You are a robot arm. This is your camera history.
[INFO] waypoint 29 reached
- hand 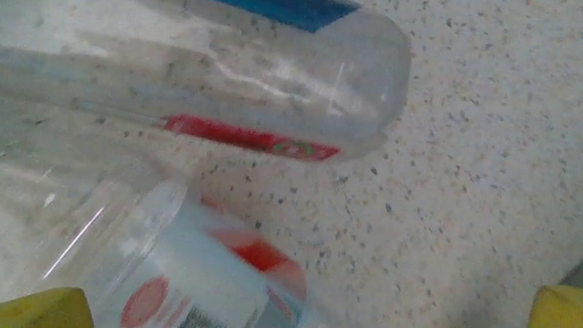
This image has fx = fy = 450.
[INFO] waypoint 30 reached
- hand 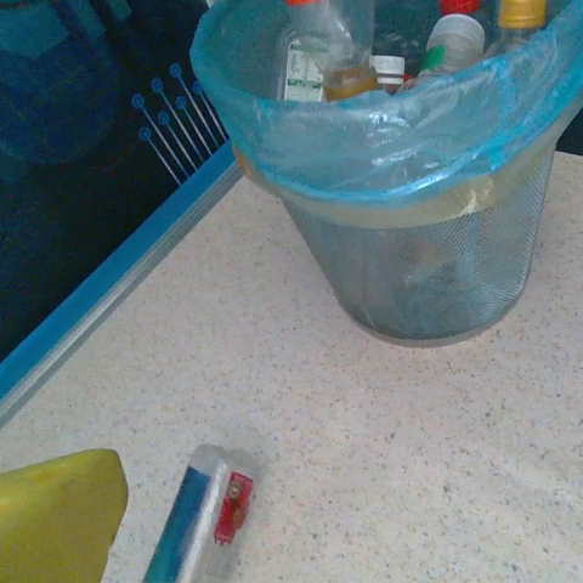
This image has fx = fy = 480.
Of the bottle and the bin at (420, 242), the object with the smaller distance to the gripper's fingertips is the bin.
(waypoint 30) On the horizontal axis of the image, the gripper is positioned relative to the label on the right.
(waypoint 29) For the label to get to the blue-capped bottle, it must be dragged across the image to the left.
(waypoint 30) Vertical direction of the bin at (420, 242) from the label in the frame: down
